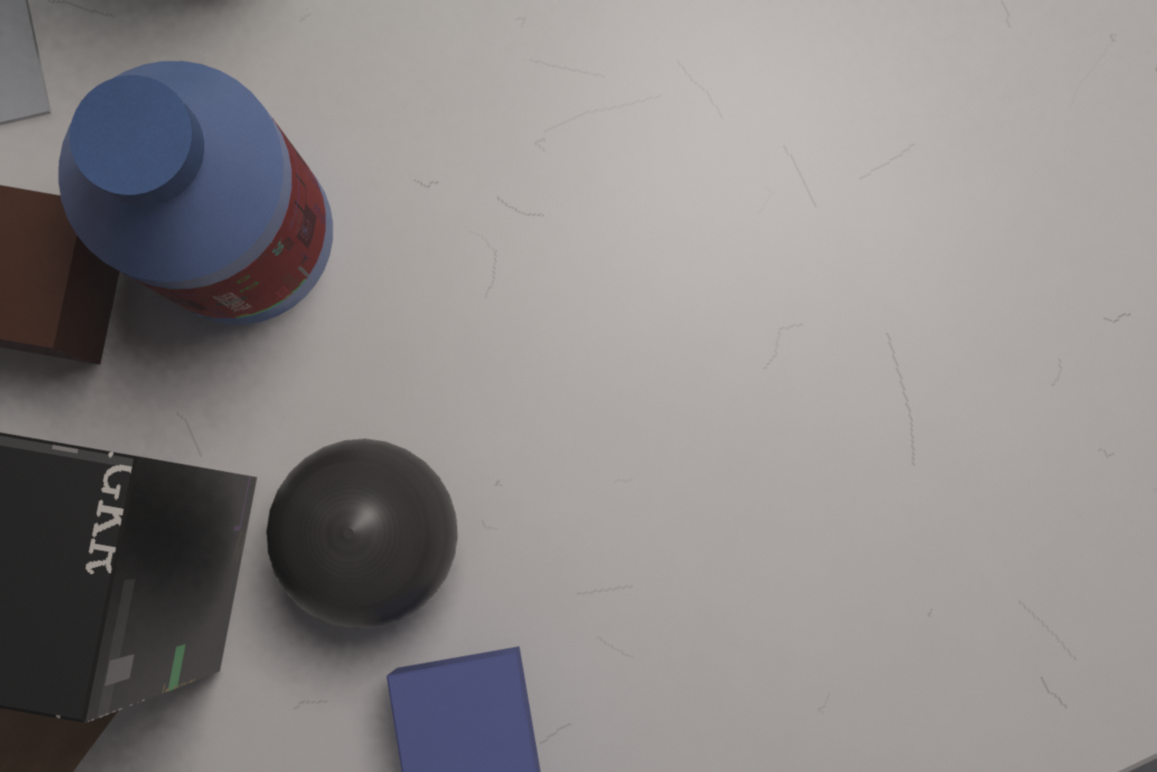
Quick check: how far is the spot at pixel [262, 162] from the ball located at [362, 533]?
107 millimeters
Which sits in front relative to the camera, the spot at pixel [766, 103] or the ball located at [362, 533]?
the ball located at [362, 533]
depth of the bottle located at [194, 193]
395 millimeters
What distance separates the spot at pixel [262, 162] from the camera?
410 millimeters
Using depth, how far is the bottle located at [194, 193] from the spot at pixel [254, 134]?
26 millimeters
